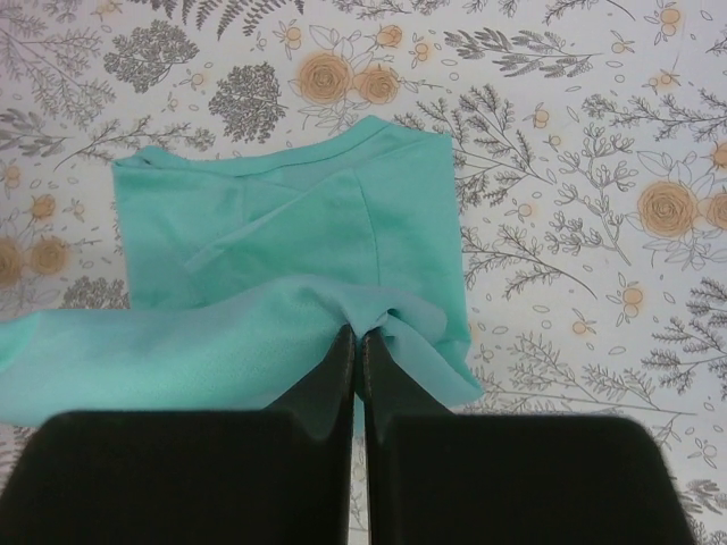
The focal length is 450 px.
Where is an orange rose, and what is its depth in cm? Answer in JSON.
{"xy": [667, 204], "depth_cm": 30.6}
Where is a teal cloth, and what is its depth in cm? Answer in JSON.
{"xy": [256, 254], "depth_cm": 31.8}
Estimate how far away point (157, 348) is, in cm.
18.3
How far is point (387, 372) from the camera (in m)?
0.100
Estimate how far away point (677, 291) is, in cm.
30.2
